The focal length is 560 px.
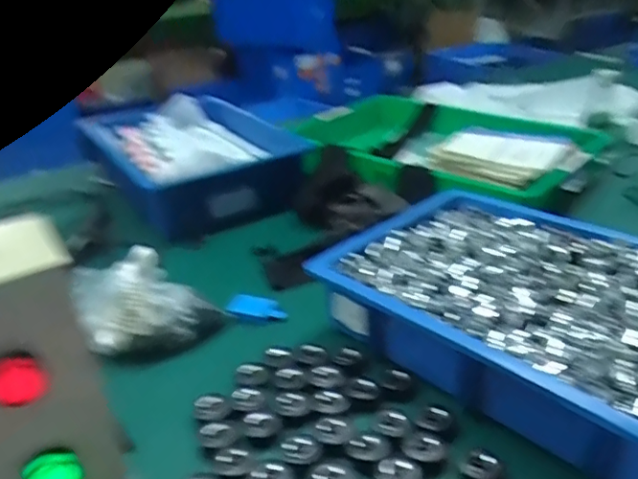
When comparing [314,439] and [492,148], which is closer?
[314,439]

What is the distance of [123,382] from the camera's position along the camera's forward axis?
0.660 metres

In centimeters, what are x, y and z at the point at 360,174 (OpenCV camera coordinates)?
(7.4, -11.6, 99.5)

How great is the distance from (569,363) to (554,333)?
0.043m

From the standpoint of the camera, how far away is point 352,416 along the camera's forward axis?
56.0 cm

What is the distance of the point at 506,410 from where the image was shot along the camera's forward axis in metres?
0.527

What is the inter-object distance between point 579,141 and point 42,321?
0.987m

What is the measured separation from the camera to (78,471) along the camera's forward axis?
35.6cm

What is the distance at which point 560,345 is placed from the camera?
53.6cm

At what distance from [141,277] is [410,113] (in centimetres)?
74.0

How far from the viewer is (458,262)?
0.658 m

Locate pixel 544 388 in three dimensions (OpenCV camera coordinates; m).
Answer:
(0.188, 0.124, 0.465)

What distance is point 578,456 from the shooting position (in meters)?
0.484

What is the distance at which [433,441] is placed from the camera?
0.514 meters

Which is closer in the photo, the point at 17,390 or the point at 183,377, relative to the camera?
the point at 17,390

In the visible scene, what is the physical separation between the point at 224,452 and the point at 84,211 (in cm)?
59.6

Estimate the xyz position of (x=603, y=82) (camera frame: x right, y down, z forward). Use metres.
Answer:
(0.551, -0.303, 1.076)

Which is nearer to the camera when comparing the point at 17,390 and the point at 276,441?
the point at 17,390

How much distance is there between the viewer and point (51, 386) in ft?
1.095

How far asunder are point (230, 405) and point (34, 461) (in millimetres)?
245

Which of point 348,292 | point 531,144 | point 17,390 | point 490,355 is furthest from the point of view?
point 531,144

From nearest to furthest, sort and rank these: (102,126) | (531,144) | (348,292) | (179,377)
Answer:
(348,292)
(179,377)
(531,144)
(102,126)

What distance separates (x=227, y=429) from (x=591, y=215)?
75.6 cm
